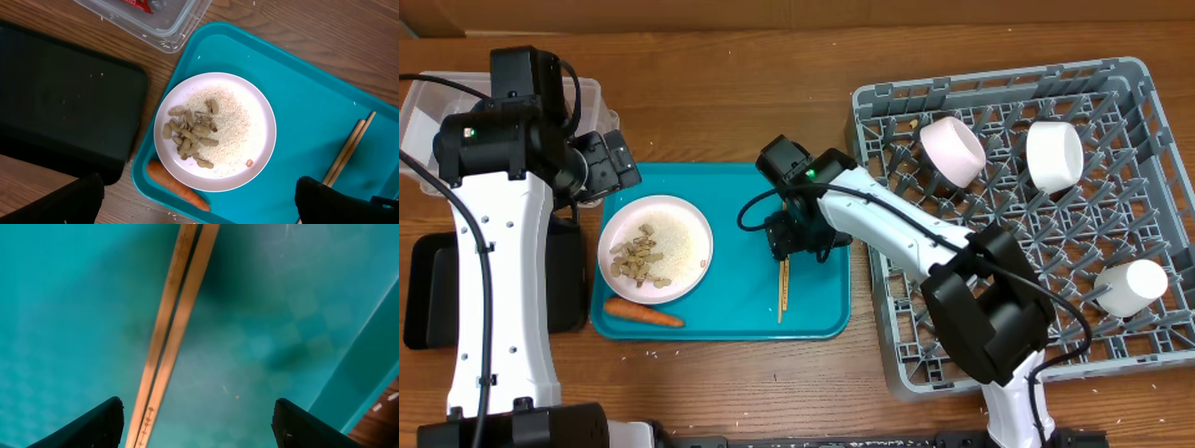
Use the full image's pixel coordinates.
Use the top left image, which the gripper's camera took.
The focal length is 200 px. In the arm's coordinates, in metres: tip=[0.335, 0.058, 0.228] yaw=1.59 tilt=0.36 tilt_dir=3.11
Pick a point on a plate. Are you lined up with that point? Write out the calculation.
Plate: at (250, 124)
Where the gripper would land: (197, 120)
Offset right in the picture ~ 0.084 m
Offset up in the picture ~ -0.007 m
Picture right, in the arm's axes = (cos(yaw), sin(yaw)) = (cos(1.59), sin(1.59)) = (-0.019, 1.000)
Picture up, in the arm's axes = (-sin(yaw), cos(yaw)) = (-1.000, -0.019)
Move = offset right * picture right + offset up * picture up = 0.084 * (-0.019, 1.000) + (-0.007) * (-1.000, -0.019) = (0.005, 0.084) m
Goal = tip + move = (0.335, 0.058) + (0.005, 0.084) = (0.340, 0.142) m
Length of the move = sqrt(0.005**2 + 0.084**2) = 0.084 m
Lined up (within 0.02 m)? 0.084 >= 0.02, so no
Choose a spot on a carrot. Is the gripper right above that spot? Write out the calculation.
Carrot: at (178, 190)
Where the gripper would land: (197, 120)
Offset right in the picture ~ -0.029 m
Offset up in the picture ~ -0.110 m
Picture right, in the arm's axes = (cos(yaw), sin(yaw)) = (cos(1.59), sin(1.59)) = (-0.019, 1.000)
Picture up, in the arm's axes = (-sin(yaw), cos(yaw)) = (-1.000, -0.019)
Move = offset right * picture right + offset up * picture up = -0.029 * (-0.019, 1.000) + (-0.110) * (-1.000, -0.019) = (0.111, -0.027) m
Goal = tip + move = (0.335, 0.058) + (0.111, -0.027) = (0.446, 0.031) m
Length of the move = sqrt(0.111**2 + (-0.027)**2) = 0.114 m
Lined up (within 0.02 m)? 0.114 >= 0.02, so no
